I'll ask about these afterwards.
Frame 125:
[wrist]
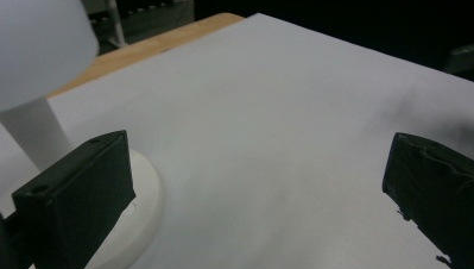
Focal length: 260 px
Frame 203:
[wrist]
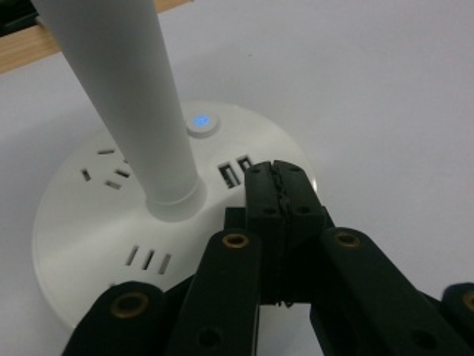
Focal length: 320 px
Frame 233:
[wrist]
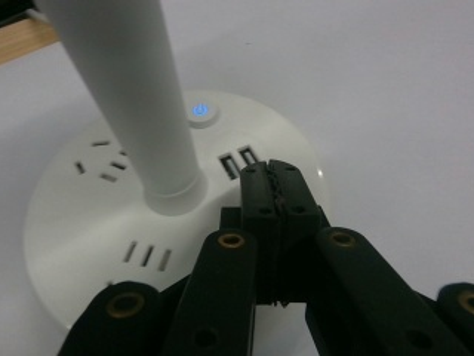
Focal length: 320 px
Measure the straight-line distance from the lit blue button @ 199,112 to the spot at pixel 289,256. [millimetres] roughly 87mm
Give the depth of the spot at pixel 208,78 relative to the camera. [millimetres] roughly 206mm
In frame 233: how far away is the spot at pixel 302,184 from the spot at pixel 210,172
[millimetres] roughly 46mm
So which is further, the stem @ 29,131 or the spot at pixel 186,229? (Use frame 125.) the spot at pixel 186,229
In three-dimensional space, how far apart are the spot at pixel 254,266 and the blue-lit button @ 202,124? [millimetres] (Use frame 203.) roughly 98mm
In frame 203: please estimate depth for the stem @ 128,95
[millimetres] roughly 75mm
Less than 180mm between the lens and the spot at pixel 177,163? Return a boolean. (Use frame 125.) false
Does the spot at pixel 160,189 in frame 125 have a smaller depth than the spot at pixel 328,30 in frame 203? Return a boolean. true
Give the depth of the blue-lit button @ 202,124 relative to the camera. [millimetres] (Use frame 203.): roughly 150mm
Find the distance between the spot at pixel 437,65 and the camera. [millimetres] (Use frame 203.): roughly 214mm
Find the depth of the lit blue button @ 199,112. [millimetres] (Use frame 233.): roughly 144mm
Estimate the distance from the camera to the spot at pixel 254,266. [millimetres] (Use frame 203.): roughly 64mm
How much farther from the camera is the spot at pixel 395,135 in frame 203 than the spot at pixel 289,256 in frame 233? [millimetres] 102mm
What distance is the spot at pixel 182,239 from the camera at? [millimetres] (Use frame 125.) roughly 205mm
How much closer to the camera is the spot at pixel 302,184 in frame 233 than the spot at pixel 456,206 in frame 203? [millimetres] 63mm
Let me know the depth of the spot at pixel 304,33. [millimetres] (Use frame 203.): roughly 244mm
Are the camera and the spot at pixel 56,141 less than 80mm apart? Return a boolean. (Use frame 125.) false
